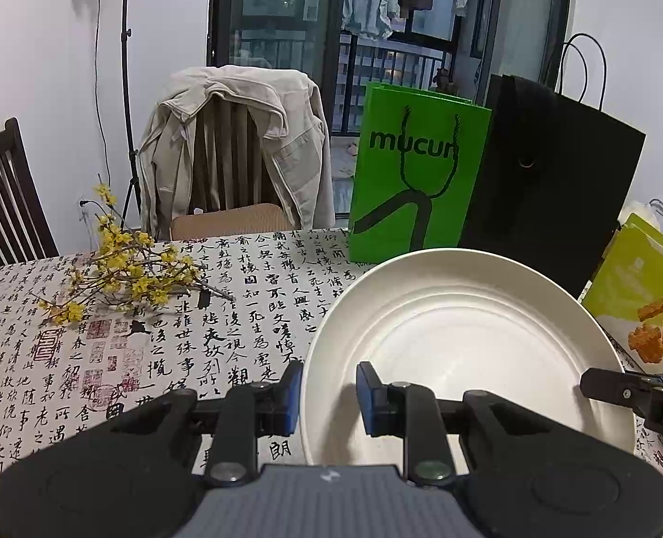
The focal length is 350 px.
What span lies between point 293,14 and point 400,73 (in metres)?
2.339

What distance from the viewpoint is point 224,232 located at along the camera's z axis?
1.025 metres

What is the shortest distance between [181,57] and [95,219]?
88.8 centimetres

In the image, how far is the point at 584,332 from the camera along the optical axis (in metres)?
0.183

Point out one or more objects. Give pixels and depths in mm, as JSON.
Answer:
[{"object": "worktop", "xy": [242, 299], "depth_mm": 480}, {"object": "green bag", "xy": [415, 177], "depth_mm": 489}, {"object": "cream plate", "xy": [467, 337], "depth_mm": 193}]

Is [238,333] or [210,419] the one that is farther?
[238,333]

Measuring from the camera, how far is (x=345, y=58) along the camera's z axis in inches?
128.44

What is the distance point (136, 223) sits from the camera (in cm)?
163.2

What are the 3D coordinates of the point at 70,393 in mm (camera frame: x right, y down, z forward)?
(-311, 144, 311)

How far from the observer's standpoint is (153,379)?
353 millimetres

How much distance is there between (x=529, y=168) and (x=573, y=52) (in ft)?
8.324

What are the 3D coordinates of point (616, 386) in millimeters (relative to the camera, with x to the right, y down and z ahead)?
(161, 64, 141)

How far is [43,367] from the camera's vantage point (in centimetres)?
32.9

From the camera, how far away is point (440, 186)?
19.52 inches

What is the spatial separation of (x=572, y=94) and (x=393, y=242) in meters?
2.594

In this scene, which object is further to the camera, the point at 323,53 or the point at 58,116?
the point at 323,53

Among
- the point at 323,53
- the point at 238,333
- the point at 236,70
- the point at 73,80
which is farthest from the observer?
the point at 323,53

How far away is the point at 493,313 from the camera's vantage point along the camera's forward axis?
0.204 metres
